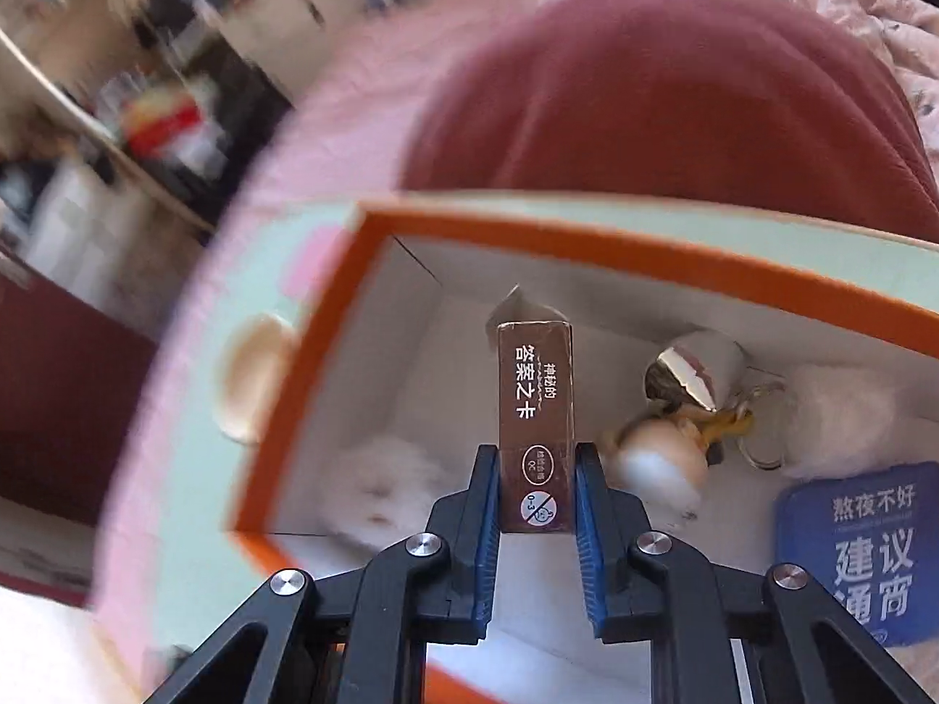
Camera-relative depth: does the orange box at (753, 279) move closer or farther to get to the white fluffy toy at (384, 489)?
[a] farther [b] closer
[a] farther
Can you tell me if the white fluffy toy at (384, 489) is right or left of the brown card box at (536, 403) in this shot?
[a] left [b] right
[a] left
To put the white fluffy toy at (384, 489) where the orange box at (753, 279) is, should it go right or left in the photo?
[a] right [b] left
[a] right
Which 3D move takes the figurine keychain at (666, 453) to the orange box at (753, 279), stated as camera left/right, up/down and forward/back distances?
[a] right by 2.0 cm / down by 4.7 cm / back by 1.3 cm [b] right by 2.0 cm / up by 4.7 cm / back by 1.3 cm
[b] right by 2.0 cm / up by 4.7 cm / back by 1.3 cm
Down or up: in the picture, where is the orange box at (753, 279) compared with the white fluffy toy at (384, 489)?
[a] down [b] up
[b] up
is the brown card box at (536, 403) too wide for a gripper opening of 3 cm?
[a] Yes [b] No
[b] No
